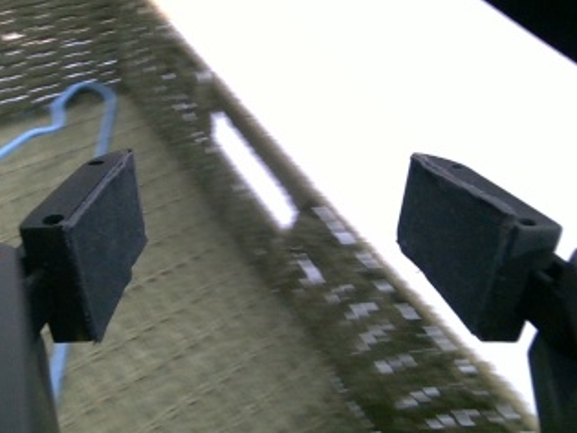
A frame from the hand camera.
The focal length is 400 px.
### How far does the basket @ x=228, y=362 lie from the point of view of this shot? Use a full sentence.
Measured from the camera, the basket @ x=228, y=362 is 23.5 cm away.

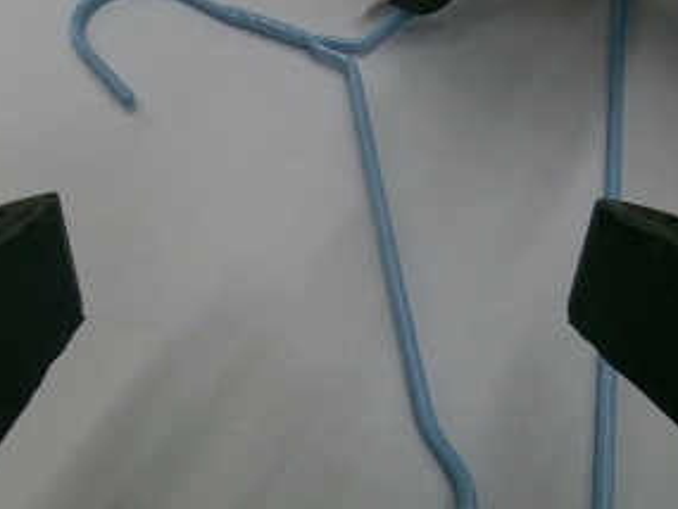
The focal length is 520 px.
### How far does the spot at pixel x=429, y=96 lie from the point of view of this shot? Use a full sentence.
Measured from the camera, the spot at pixel x=429, y=96 is 19.4 cm away.

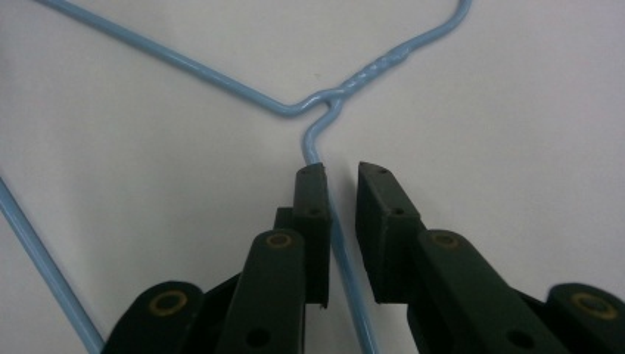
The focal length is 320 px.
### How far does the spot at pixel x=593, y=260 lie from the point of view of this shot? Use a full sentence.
Measured from the camera, the spot at pixel x=593, y=260 is 11.5 cm away.

